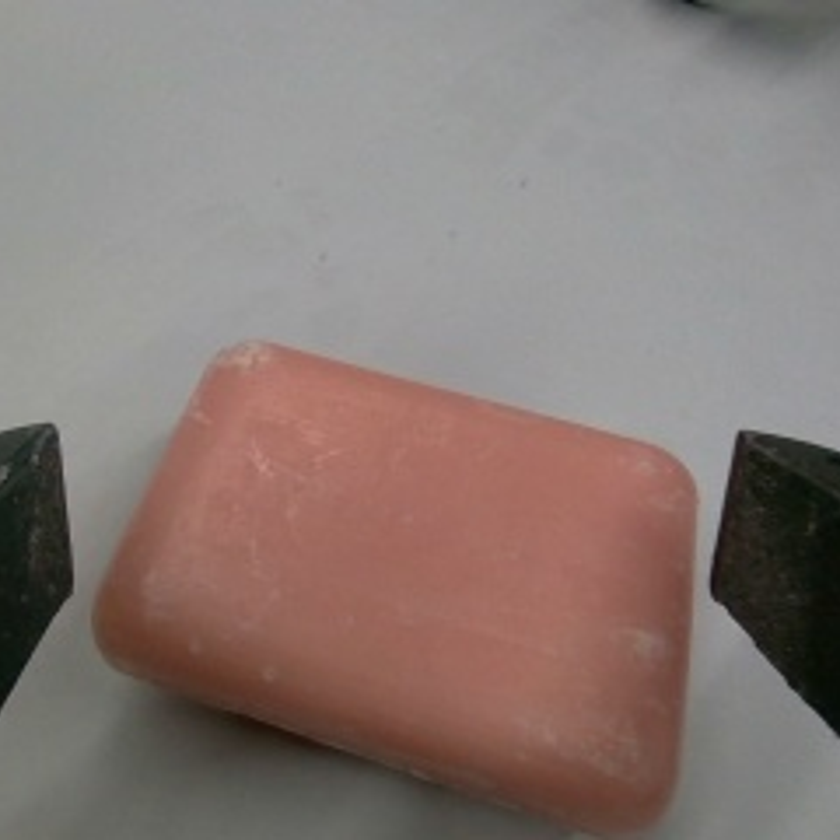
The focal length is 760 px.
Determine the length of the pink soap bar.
0.073 m
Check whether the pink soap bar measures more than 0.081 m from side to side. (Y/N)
N
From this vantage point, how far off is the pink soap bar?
0.098 m
